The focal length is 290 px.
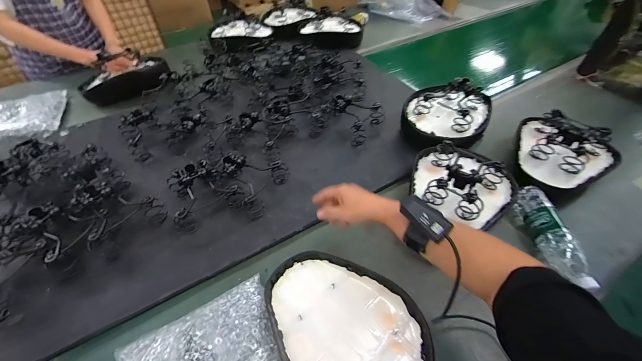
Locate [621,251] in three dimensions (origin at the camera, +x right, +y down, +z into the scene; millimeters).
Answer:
(604, 142, 574)

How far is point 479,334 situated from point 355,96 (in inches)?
29.35

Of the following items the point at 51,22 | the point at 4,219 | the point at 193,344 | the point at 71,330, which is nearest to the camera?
the point at 193,344

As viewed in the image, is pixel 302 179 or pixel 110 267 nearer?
pixel 110 267

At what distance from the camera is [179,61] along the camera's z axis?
1085mm

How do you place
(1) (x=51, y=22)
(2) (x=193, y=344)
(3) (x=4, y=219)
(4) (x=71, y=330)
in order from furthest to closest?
1. (1) (x=51, y=22)
2. (3) (x=4, y=219)
3. (4) (x=71, y=330)
4. (2) (x=193, y=344)

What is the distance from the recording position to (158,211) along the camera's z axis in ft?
2.019

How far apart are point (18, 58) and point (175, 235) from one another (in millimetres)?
1027

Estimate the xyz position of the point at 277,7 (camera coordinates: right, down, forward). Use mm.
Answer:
(-199, -797, 1314)

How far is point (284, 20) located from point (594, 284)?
134.2 centimetres

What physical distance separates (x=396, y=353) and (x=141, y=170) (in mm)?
722

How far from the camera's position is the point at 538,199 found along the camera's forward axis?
61.5 cm

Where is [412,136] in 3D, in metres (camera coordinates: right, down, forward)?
(0.252, -0.123, 0.788)

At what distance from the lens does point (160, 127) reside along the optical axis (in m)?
0.811

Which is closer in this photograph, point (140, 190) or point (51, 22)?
point (140, 190)

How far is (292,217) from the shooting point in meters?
0.649

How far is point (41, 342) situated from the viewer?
49.2 cm

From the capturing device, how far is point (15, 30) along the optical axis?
0.891 meters

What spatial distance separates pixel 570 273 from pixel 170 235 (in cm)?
79.1

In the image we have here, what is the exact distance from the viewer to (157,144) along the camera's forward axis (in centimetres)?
77.4

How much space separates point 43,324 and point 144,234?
20.8cm

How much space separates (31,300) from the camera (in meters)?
0.516

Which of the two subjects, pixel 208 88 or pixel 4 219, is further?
pixel 208 88
